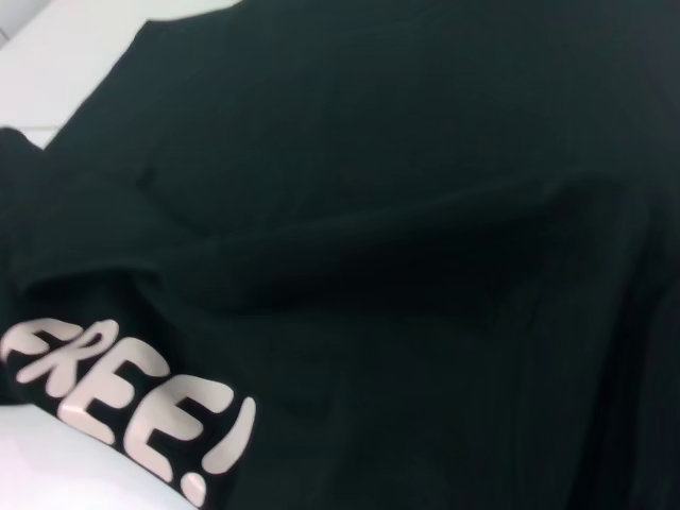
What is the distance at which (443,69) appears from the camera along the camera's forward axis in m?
0.414

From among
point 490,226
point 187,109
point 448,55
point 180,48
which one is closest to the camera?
point 490,226

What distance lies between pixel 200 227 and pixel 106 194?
0.106 m

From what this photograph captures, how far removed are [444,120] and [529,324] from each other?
0.495 feet

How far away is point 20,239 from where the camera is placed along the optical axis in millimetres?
456

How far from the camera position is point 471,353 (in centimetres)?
27.8

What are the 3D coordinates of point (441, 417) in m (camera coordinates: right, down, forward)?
(0.038, 0.065, 0.262)

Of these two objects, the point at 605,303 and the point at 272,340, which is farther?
the point at 272,340

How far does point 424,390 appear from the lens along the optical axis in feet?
0.893

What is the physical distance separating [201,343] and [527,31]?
27.5cm

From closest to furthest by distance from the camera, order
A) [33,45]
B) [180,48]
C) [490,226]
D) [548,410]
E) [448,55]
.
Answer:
[548,410], [490,226], [448,55], [180,48], [33,45]

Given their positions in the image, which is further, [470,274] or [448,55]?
[448,55]

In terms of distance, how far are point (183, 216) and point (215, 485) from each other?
0.195 m

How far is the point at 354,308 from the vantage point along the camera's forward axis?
1.035ft

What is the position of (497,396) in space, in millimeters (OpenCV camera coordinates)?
(61, 56, 260)

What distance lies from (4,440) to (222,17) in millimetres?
421

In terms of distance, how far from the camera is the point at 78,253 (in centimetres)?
41.3

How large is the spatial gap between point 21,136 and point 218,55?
0.643 feet

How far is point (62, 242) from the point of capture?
0.433 m

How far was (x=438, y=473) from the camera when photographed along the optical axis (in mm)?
247

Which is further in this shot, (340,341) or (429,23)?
(429,23)

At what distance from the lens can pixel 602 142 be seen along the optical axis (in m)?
0.320

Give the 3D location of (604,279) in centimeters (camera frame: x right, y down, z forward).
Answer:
(10.7, 1.0, 26.9)
